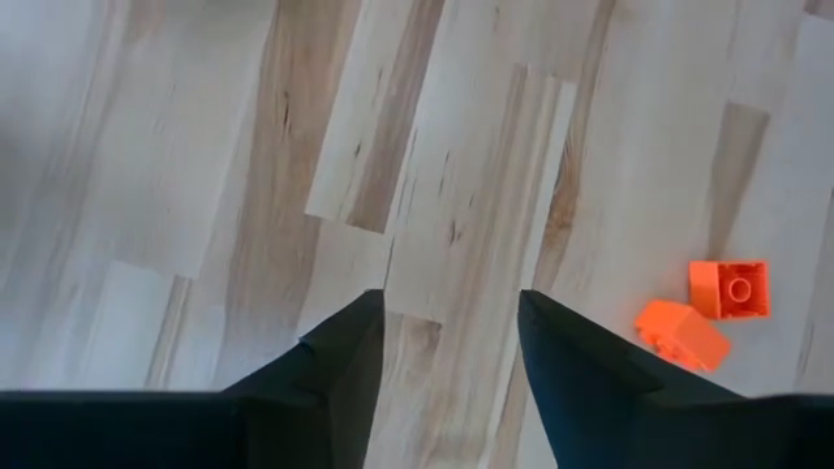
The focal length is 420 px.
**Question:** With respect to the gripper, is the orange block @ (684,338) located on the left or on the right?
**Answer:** right

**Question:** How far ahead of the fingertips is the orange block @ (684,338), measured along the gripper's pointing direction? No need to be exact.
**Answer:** 9 cm

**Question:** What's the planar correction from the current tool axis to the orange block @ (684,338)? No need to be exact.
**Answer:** 13 cm right / 7 cm down

